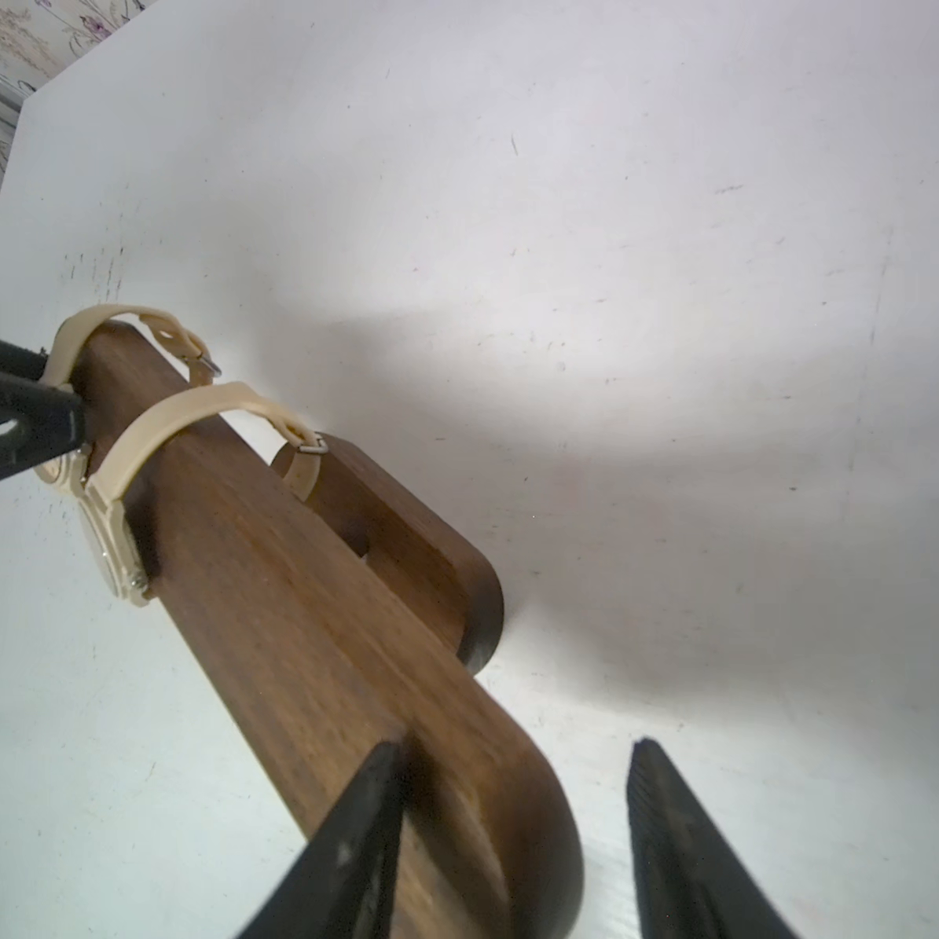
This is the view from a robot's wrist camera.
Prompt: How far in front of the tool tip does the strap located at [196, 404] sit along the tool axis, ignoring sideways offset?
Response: Something like 7.5 cm.

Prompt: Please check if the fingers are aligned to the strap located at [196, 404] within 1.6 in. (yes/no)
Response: no

